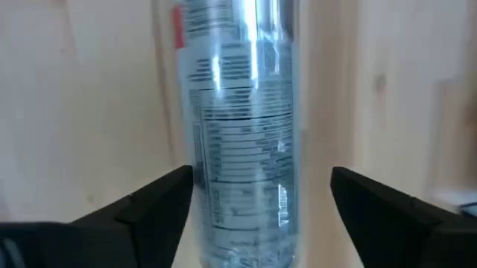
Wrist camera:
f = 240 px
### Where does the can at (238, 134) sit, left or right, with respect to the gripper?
Left

